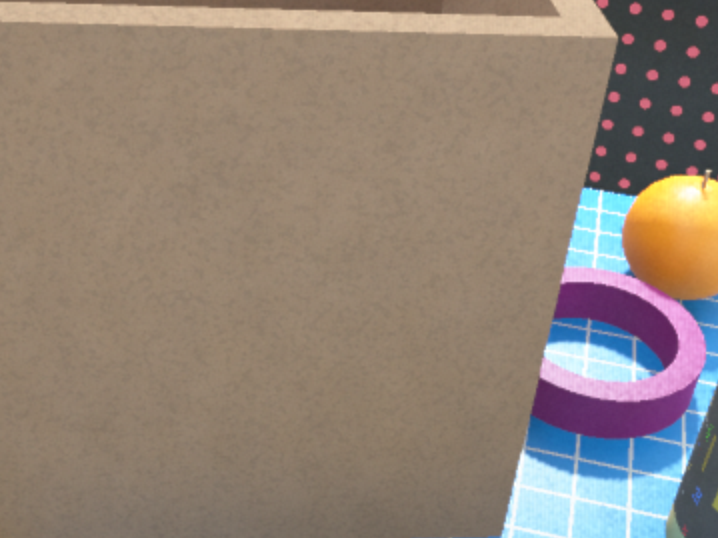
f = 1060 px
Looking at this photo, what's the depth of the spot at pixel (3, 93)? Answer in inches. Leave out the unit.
11.8
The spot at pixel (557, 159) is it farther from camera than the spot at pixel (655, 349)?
no
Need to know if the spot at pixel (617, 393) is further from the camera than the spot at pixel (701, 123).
no
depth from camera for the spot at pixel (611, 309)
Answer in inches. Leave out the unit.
21.7
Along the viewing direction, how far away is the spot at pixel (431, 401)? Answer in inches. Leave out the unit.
15.2
